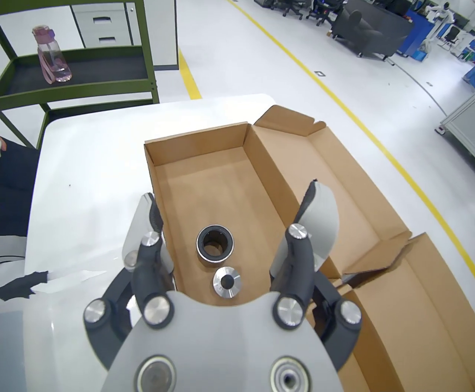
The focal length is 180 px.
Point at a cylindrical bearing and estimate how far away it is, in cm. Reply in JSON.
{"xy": [215, 241], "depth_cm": 28.1}
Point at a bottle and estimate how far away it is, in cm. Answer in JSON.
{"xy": [55, 68], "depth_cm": 69.5}
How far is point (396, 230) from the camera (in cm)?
35.1
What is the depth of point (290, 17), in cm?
287.7
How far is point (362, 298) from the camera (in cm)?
22.7
